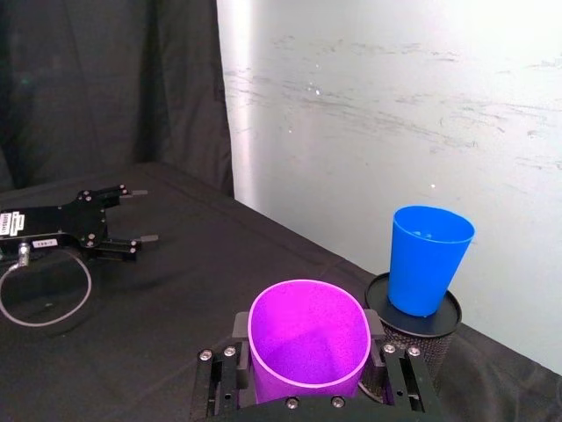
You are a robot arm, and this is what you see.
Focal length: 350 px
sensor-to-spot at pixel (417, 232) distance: 31.4 centimetres.
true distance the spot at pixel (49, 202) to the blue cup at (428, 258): 69.9 centimetres.
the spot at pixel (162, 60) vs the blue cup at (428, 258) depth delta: 56.8 centimetres.
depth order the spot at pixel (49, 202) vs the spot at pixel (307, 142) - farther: The spot at pixel (307, 142).
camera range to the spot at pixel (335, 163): 85.5 centimetres.
